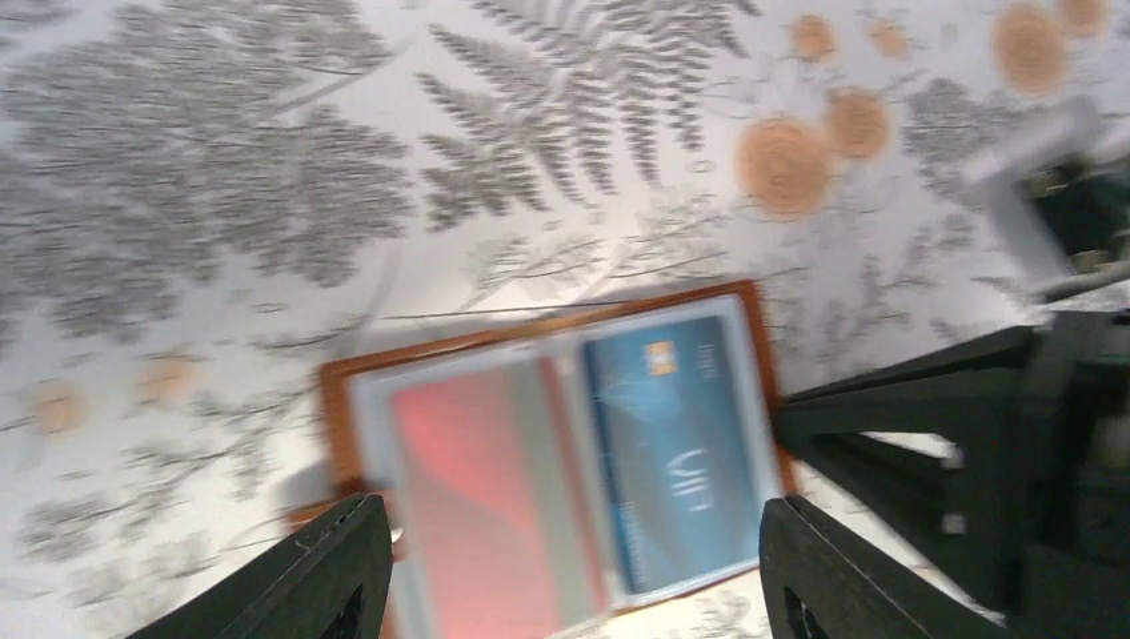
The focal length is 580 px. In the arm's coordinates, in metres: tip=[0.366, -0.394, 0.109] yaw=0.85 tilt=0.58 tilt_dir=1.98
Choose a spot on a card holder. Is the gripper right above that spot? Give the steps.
Card holder: pixel (524, 473)
Where the gripper would land: (501, 450)
Gap right in the picture ≈ 0.007 m
Gap up in the picture ≈ -0.008 m
Picture right, in the arm's axes = (cos(yaw), sin(yaw)) = (cos(0.85), sin(0.85)) = (0.660, 0.751)
Picture up, in the arm's axes = (-sin(yaw), cos(yaw)) = (-0.751, 0.660)
Move = gap right * picture right + gap up * picture up = 0.007 * (0.660, 0.751) + (-0.008) * (-0.751, 0.660) = (0.011, 0.000) m
Goal = tip + move = (0.366, -0.394) + (0.011, 0.000) = (0.377, -0.394) m
Length of the move = sqrt(0.011^2 + 0.000^2) = 0.011 m
Lined up (within 0.02 m)? 0.011 < 0.02, so yes
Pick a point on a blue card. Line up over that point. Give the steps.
Blue card: pixel (684, 506)
Where the gripper would land: (501, 450)
Gap right in the picture ≈ 0.062 m
Gap up in the picture ≈ -0.022 m
Picture right, in the arm's axes = (cos(yaw), sin(yaw)) = (cos(0.85), sin(0.85)) = (0.660, 0.751)
Picture up, in the arm's axes = (-sin(yaw), cos(yaw)) = (-0.751, 0.660)
Move = gap right * picture right + gap up * picture up = 0.062 * (0.660, 0.751) + (-0.022) * (-0.751, 0.660) = (0.057, 0.032) m
Goal = tip + move = (0.366, -0.394) + (0.057, 0.032) = (0.423, -0.362) m
Length of the move = sqrt(0.057^2 + 0.032^2) = 0.065 m
Lined up to begin with (within 0.02 m)? 0.065 >= 0.02, so no
